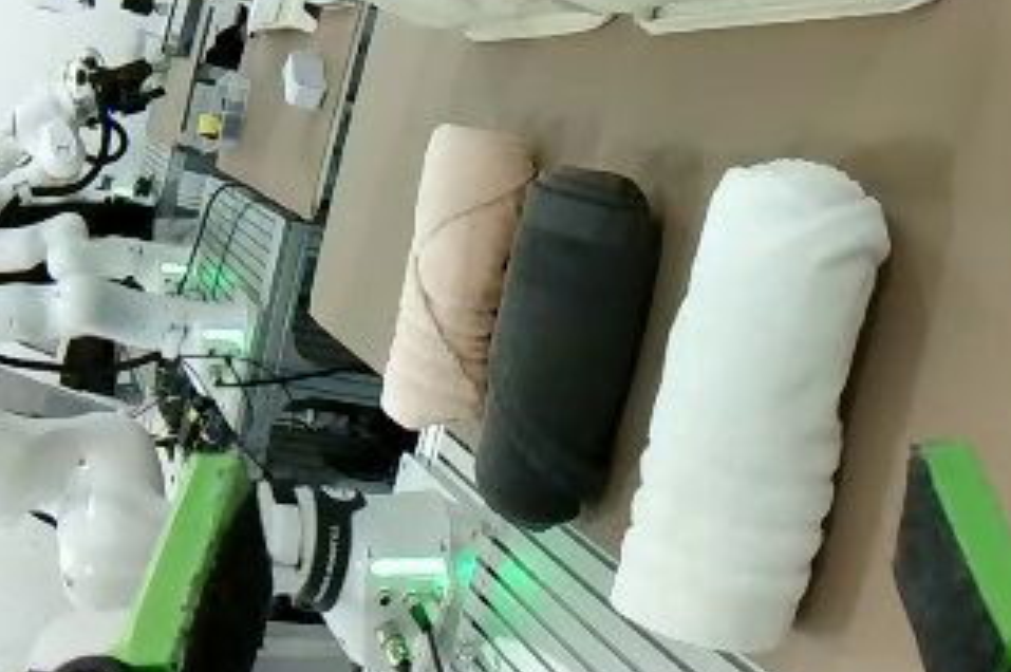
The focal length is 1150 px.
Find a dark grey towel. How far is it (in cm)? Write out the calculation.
Position in the image: (565, 340)
Endpoints: (525, 529), (604, 173)
Apparent size = sqrt((604 - 525)**2 + (529 - 173)**2) = 365 px
Actual size ~ 21.1 cm
Distance = focal length * actual size / apparent size = 1150 * 21.1 / 365 = 66.5 cm
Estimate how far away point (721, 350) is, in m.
0.478
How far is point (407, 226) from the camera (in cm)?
105.7
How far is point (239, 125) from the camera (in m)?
2.727
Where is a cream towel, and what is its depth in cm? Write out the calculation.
Position in the image: (451, 267)
Endpoints: (420, 428), (487, 131)
Apparent size = sqrt((487 - 420)**2 + (428 - 131)**2) = 304 px
Actual size ~ 21.7 cm
Distance = focal length * actual size / apparent size = 1150 * 21.7 / 304 = 82.1 cm
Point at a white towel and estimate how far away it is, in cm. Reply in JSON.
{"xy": [759, 394], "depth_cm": 47.0}
